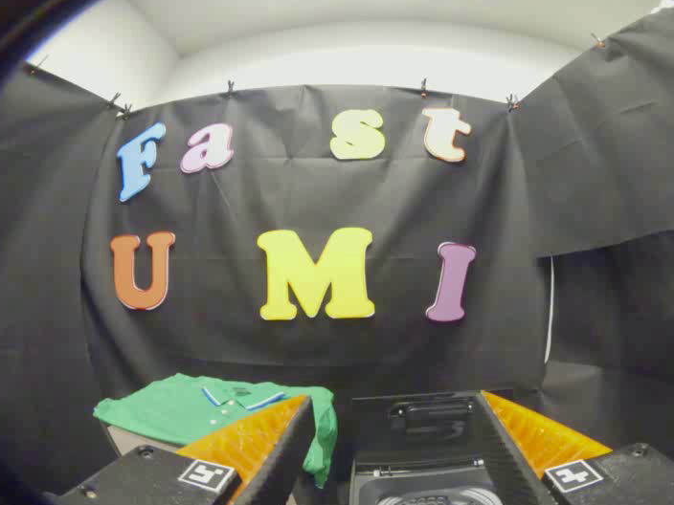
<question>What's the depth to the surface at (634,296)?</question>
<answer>459mm</answer>
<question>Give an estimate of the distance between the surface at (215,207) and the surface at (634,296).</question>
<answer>1230mm</answer>
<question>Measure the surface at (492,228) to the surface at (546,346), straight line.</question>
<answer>491mm</answer>
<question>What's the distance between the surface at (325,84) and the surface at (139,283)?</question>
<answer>1053mm</answer>
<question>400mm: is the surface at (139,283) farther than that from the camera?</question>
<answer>yep</answer>
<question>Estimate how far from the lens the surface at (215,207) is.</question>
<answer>958mm</answer>
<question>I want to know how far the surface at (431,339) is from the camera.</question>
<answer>915mm</answer>
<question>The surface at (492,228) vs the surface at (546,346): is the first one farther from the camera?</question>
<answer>yep</answer>
